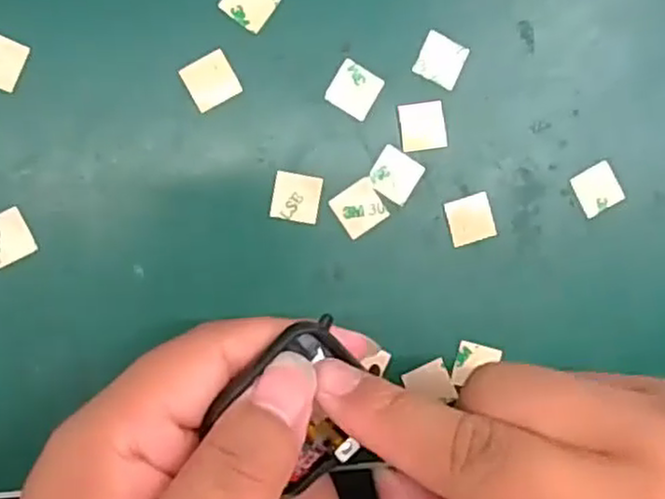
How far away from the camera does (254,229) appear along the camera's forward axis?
0.768 feet

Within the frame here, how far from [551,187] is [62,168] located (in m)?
0.16

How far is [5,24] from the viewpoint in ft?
0.71

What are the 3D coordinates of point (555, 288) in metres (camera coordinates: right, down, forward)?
(0.076, 0.013, 0.255)

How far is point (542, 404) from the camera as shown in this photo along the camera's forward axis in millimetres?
183

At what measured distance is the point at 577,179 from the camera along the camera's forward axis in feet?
0.84

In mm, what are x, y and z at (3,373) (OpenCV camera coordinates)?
(-104, 39, 223)

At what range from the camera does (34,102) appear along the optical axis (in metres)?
0.22

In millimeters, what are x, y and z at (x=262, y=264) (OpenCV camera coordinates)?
(-23, 5, 236)

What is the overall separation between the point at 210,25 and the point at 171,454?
0.13m

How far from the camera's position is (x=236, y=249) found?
0.23 metres

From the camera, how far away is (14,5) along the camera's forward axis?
217 millimetres

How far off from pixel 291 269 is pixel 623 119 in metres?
0.13

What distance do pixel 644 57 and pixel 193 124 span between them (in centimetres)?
15.8

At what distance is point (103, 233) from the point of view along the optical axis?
224mm

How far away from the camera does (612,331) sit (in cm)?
25.9

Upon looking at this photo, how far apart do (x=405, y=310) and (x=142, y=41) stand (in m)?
0.12

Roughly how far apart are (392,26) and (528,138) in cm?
6.0
